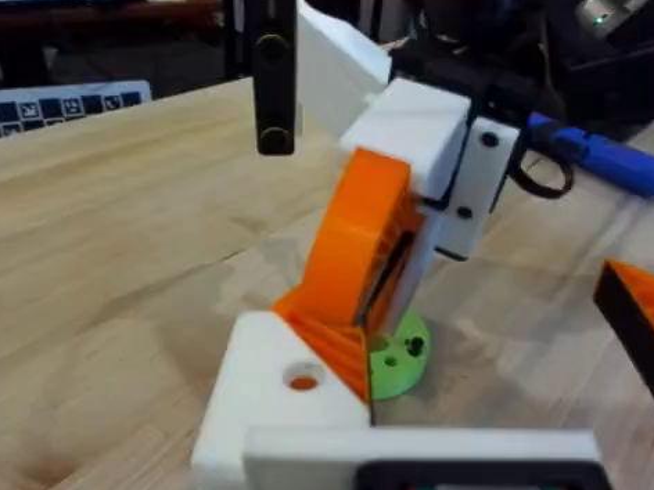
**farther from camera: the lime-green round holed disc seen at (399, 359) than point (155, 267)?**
No

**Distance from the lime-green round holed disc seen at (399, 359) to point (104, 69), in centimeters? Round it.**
About 316 centimeters.

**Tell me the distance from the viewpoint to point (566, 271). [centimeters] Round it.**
Estimated at 46 centimeters.

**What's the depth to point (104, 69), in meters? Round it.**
3.00 meters from the camera.

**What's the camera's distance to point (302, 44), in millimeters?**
The camera is 297 millimeters from point (302, 44).

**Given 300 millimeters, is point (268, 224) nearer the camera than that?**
No

